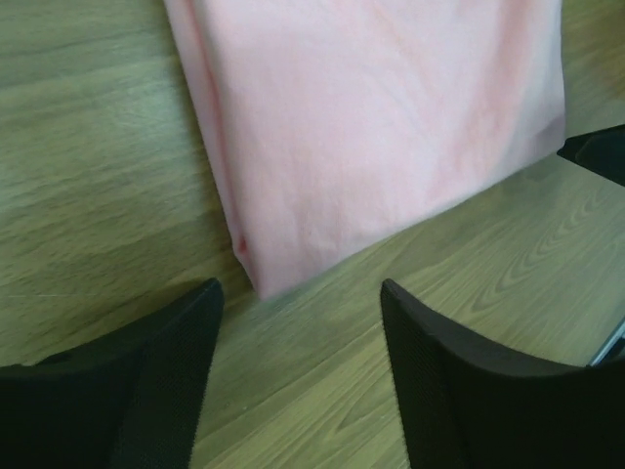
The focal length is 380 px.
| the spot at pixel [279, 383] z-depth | 18.1cm |
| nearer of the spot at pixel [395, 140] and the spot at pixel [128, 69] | The spot at pixel [128, 69] |
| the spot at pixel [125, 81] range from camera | 12.5cm |
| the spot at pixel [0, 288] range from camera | 11.5cm |
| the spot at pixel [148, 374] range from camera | 8.5cm |
